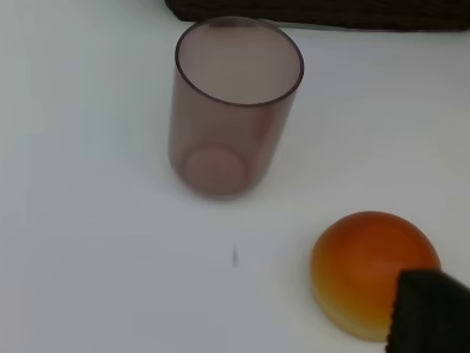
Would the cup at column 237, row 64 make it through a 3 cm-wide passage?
nope

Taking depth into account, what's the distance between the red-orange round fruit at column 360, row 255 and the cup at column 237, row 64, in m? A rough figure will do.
0.13

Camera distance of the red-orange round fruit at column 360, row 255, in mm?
388

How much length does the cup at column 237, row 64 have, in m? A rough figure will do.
0.11

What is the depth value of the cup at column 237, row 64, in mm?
435

